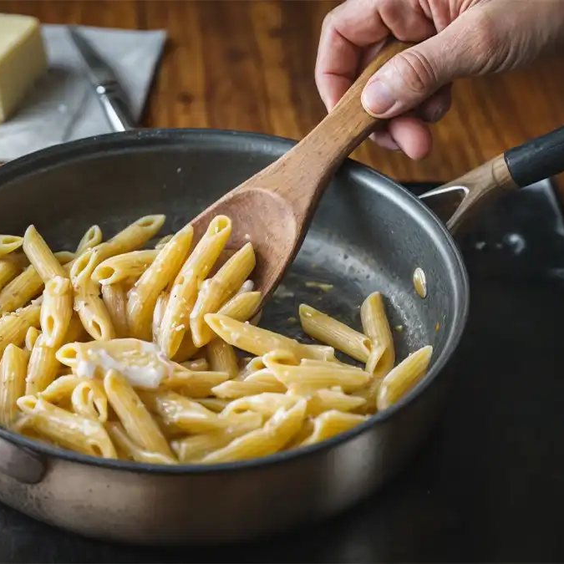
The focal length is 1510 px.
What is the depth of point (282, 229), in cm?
70.1
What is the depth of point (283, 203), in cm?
69.9
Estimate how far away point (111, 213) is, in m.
0.771
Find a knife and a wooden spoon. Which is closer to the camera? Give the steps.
Knife: pixel (104, 84), depth ~ 89.1 cm
Wooden spoon: pixel (295, 184), depth ~ 69.9 cm
Depths: 69.9 < 89.1
Answer: wooden spoon
